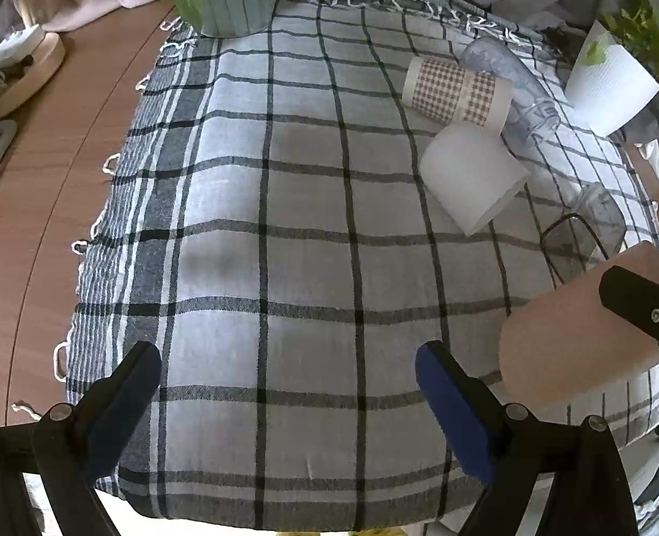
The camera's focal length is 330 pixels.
pixel [29, 395] range from camera: 14.7 cm
true distance pixel [469, 214] to pixel [315, 431]: 16.6 cm
pixel [469, 214] distance to camera: 20.3 cm
estimated depth of pixel [315, 431]: 17.6 cm
viewer distance to pixel [441, 324]: 21.1 cm
